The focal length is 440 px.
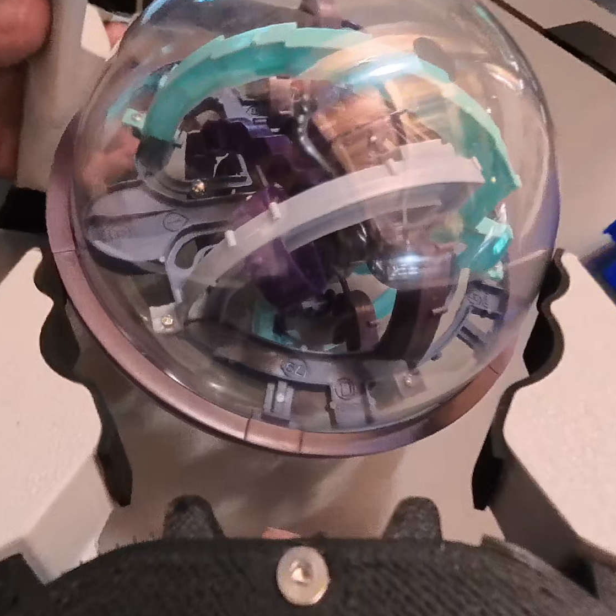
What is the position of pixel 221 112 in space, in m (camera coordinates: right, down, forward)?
(-0.021, -0.047, 0.100)

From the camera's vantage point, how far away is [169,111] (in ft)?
0.335

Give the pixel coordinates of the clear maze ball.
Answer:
(305,195)

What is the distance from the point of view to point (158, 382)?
0.365 feet

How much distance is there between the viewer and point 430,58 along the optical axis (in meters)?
0.100

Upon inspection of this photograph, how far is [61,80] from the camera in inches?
4.72

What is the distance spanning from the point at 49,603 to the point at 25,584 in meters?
0.011

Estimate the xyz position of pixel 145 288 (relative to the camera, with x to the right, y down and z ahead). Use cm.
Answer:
(-4.0, -0.6, 10.8)

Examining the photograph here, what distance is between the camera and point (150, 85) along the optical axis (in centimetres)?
10.4

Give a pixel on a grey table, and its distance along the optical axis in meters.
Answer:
(574,58), 0.461 meters

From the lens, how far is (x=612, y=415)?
7.5cm

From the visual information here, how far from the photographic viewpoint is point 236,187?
0.328ft

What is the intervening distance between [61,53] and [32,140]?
0.070m

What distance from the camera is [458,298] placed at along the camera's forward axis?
0.108 meters
